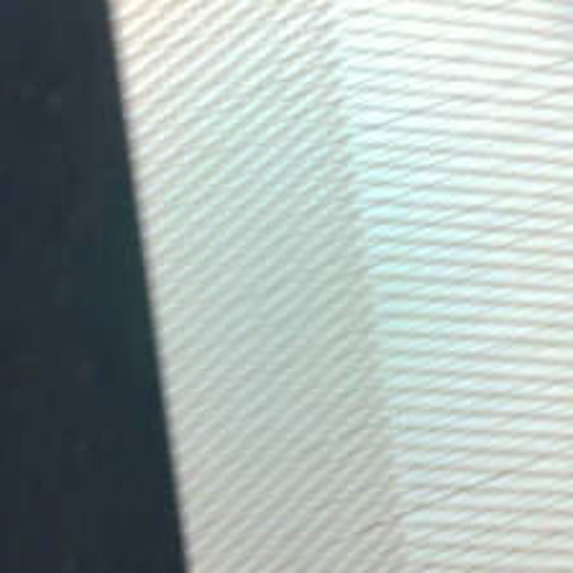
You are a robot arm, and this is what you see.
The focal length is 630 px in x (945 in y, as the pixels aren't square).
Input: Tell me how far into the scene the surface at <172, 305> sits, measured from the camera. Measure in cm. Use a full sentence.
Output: In this image, the depth of the surface at <172, 305> is roughly 12.6 cm.
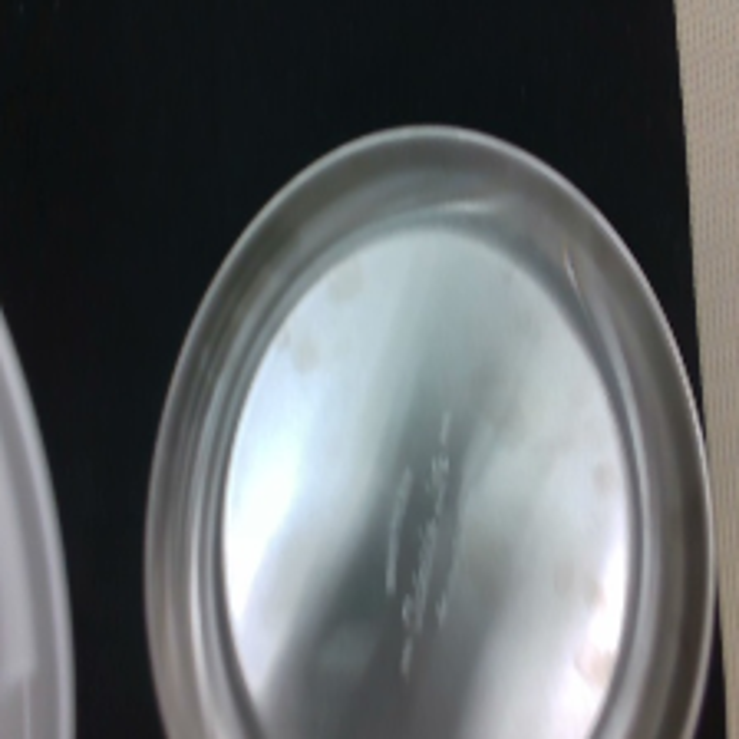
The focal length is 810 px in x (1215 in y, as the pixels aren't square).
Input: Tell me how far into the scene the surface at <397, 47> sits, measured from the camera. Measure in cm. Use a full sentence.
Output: In this image, the depth of the surface at <397, 47> is roughly 25.9 cm.
